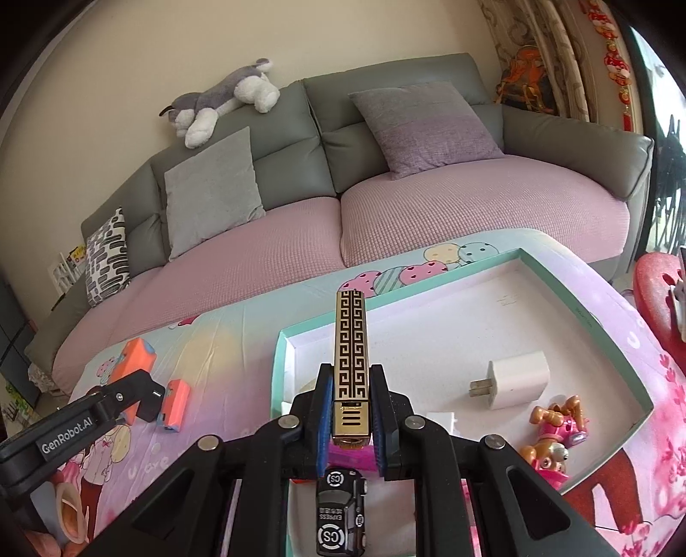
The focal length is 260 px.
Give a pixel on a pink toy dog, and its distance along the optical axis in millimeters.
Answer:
(552, 436), 114 millimeters

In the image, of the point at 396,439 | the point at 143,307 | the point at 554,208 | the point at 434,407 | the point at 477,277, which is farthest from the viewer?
the point at 143,307

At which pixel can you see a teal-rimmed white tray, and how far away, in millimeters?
(282,343), 270 millimeters

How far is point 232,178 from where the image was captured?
0.757m

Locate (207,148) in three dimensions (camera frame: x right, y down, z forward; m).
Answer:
(-0.530, -0.586, 0.770)

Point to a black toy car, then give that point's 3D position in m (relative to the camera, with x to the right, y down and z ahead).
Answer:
[341,518], at (-0.004, 0.134, 0.123)

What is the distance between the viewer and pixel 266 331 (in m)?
0.333

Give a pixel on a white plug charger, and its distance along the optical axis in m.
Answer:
(515, 379), 0.143 m

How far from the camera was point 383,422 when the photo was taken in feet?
0.256

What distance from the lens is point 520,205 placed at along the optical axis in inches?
16.44

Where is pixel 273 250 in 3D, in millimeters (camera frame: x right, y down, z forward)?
(-160, -112, 545)

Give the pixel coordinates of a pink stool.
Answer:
[656, 291]

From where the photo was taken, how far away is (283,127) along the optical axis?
0.824 metres

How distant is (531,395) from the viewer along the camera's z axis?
147mm

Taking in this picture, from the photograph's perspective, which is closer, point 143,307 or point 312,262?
point 312,262

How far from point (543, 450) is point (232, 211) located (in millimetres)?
906

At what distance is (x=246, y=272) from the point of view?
513 mm

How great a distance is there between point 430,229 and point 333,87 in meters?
0.797

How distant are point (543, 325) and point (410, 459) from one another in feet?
0.721

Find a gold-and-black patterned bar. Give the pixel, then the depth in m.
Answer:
(351, 343), 0.118 m

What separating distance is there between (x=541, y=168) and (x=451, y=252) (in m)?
0.545

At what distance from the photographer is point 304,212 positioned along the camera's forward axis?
0.731 meters

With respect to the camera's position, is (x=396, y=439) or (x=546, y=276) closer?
(x=396, y=439)
